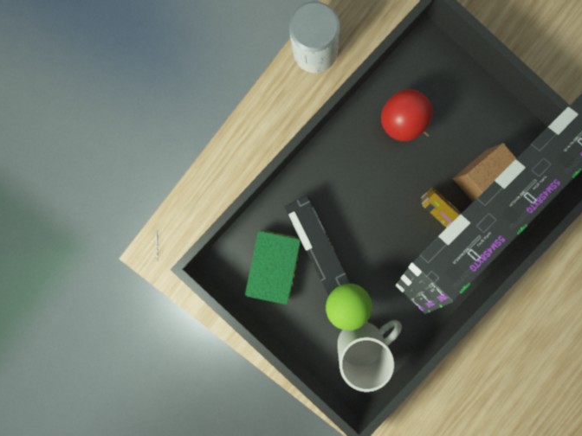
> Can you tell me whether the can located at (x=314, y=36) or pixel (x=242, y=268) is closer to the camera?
can located at (x=314, y=36)
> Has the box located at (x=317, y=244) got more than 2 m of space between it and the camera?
no
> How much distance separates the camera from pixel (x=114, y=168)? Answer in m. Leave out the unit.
1.586
